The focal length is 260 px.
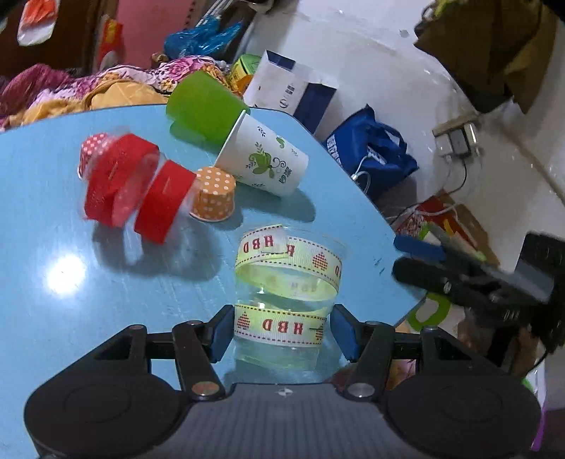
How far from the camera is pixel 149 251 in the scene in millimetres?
182

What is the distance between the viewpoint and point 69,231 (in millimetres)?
158

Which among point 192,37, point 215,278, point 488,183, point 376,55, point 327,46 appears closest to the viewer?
point 215,278

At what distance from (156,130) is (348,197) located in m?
0.258

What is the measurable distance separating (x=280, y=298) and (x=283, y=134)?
0.314m

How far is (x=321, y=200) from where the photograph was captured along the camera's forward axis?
1.011ft

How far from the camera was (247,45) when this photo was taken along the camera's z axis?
1.102 m

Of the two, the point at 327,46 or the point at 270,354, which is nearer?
the point at 270,354

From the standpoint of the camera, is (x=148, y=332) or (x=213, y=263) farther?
(x=213, y=263)

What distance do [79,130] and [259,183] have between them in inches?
9.17

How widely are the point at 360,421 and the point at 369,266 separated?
0.238 metres

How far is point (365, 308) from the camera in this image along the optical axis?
23.7 cm

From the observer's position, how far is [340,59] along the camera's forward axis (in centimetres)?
72.0

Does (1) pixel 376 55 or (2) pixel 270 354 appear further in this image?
(1) pixel 376 55

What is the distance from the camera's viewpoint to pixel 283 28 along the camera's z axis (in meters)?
0.876

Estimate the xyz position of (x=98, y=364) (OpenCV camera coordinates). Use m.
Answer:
(-0.058, 0.035, 0.062)

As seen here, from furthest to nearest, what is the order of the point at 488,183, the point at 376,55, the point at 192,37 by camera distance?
1. the point at 192,37
2. the point at 376,55
3. the point at 488,183

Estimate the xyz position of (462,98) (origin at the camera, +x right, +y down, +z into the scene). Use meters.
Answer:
(0.449, -0.390, 0.462)

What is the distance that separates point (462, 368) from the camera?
6.1 cm

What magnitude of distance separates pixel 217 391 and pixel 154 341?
0.124 feet

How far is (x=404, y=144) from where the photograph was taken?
61.2cm

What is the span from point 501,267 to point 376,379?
0.675 m

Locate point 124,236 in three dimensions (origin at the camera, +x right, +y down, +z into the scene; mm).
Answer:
(-123, -14, 179)
